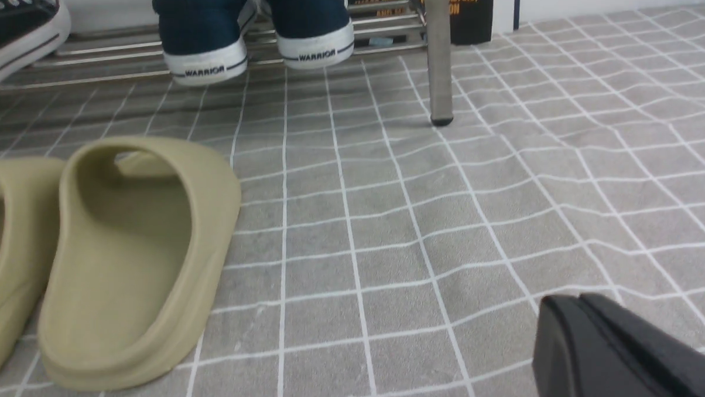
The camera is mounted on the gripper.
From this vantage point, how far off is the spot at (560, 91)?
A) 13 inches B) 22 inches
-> B
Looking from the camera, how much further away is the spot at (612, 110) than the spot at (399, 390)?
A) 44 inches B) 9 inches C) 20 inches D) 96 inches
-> B
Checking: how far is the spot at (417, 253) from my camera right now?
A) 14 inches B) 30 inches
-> A
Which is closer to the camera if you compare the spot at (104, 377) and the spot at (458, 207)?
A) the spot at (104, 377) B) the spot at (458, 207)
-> A
